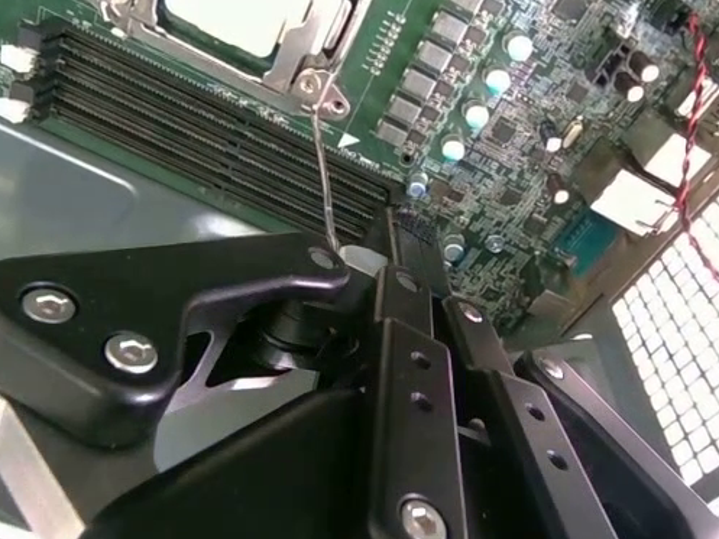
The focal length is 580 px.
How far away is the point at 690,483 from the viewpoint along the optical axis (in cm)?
14.3

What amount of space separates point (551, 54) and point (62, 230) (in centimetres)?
17.8

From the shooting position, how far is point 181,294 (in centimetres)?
8.7

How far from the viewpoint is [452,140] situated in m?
0.21

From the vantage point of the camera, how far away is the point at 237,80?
20.7 centimetres

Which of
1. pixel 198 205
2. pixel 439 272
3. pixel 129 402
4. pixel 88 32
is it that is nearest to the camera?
pixel 129 402

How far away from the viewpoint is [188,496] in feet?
0.20

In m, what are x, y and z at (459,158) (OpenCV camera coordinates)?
(0.036, -0.040, 0.208)

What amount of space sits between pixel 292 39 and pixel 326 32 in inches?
0.45

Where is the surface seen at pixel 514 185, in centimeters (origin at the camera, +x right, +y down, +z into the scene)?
(6.0, -3.2, 22.2)

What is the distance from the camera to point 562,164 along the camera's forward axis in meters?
0.21

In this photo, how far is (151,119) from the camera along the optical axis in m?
0.22

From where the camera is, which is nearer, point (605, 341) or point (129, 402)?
point (129, 402)

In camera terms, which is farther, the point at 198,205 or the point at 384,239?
the point at 198,205

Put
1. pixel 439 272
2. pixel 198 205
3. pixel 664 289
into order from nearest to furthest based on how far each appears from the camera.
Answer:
pixel 439 272, pixel 664 289, pixel 198 205

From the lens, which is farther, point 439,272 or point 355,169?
point 355,169

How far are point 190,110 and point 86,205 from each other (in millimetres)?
53

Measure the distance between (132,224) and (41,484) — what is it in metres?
0.16

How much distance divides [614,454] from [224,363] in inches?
2.87

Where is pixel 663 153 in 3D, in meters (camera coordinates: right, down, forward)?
(0.097, -0.037, 0.181)

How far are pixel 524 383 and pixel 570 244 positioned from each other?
5.58 inches

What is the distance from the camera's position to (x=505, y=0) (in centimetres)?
18.5

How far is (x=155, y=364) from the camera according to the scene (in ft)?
0.24
